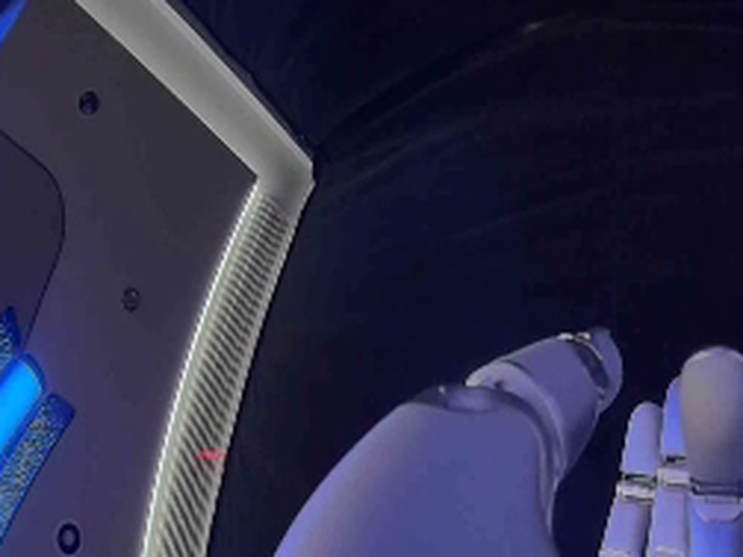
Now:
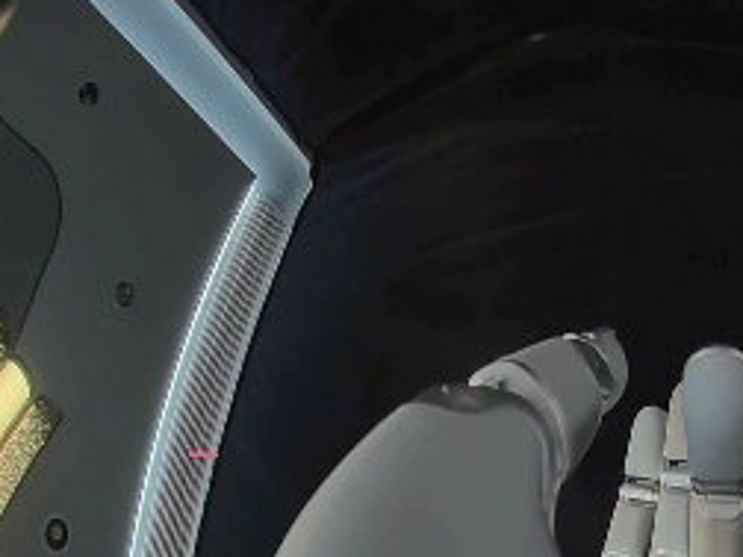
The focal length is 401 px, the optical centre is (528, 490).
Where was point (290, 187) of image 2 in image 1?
[292, 186]
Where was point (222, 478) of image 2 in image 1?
[232, 480]
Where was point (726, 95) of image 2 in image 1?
[724, 76]
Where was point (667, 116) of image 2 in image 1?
[666, 99]
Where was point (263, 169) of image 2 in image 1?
[265, 169]
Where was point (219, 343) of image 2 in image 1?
[226, 345]
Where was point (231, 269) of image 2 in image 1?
[235, 271]
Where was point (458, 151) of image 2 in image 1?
[459, 143]
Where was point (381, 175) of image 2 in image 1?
[383, 170]
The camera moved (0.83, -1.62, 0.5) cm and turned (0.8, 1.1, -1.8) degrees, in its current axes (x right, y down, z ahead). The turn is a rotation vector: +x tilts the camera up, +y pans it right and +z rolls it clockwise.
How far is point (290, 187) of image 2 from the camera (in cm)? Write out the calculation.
Same point in image 1: (292, 186)
Lens distortion: too large to triangulate
Depth by eye ≈ 138.1 cm
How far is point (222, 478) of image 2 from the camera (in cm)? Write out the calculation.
Same point in image 1: (232, 480)
Lens distortion: too large to triangulate
Depth by eye ≈ 110.3 cm
